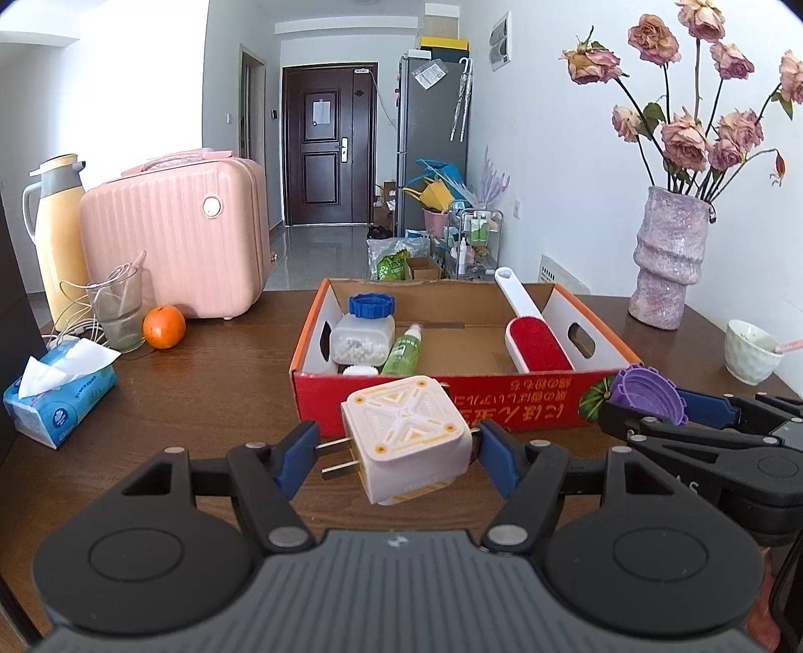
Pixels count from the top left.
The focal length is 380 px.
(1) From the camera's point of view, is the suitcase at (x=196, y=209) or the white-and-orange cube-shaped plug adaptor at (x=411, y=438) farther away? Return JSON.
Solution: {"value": "suitcase"}
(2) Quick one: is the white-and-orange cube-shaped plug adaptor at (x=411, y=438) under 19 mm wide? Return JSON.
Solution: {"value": false}
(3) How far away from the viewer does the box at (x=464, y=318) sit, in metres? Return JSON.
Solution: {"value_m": 0.53}
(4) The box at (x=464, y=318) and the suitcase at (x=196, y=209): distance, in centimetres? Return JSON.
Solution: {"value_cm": 41}
